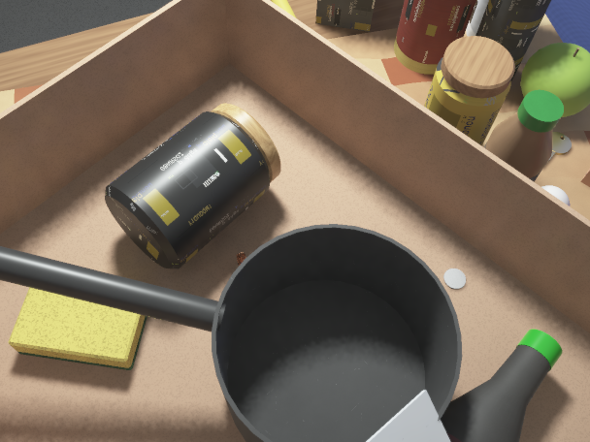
<question>For this image, is the can at (518, 5) less than 40 cm away from the camera? Yes or no?</question>
<answer>No.</answer>
<question>I want to know how far the coin at (454, 278) is from the camera.</question>
<answer>Approx. 55.4 cm.</answer>
<question>Of the two, the spot at (35, 214) and the jar at (194, 184), which one is farther back?</question>
<answer>The spot at (35, 214).</answer>
<question>What's the camera depth reading for the spot at (2, 100)?</question>
<answer>Approx. 63.8 cm.</answer>
